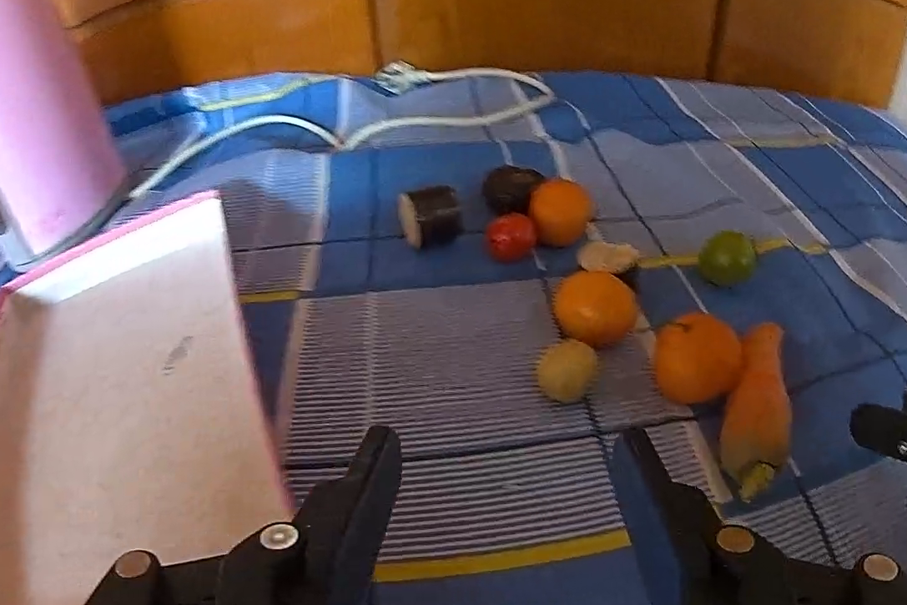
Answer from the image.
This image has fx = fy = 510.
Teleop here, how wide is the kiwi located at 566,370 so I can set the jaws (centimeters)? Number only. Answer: 2.4
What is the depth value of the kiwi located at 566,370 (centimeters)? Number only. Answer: 20.5
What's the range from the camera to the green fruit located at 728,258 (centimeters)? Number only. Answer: 25.8
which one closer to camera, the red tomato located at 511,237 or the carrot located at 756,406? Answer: carrot
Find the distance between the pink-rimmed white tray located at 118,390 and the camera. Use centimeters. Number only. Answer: 20.2
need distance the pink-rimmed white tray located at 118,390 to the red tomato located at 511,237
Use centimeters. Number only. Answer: 22.5
